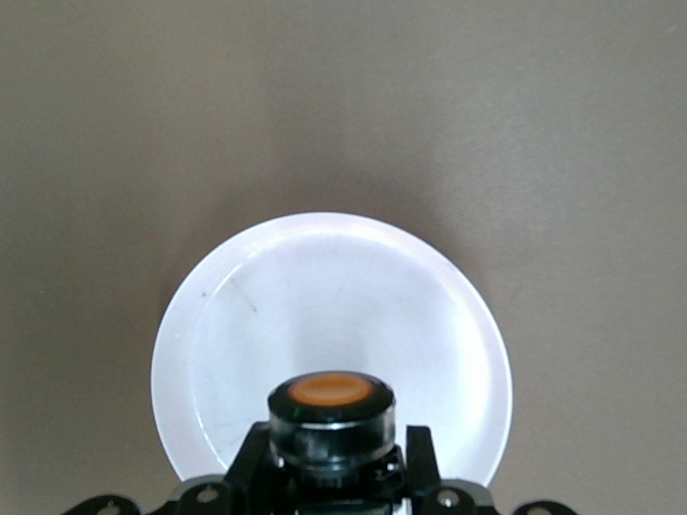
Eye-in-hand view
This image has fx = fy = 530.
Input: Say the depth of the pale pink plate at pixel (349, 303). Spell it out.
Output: twenty-seven centimetres
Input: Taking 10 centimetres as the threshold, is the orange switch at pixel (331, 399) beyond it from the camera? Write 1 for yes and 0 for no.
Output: 1
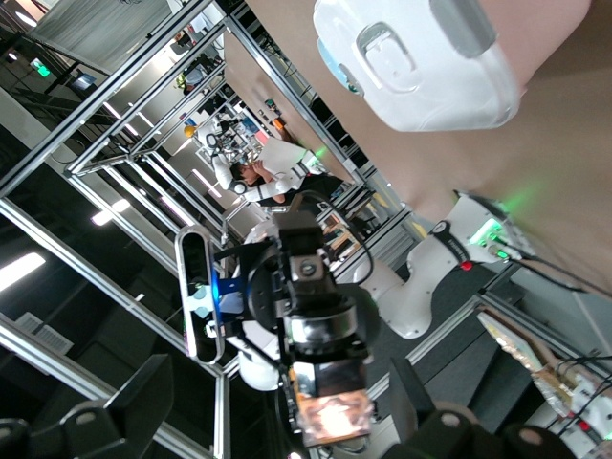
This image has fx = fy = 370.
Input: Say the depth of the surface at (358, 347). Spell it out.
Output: twenty-seven centimetres
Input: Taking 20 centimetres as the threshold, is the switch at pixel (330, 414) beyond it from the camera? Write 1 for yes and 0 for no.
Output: 1
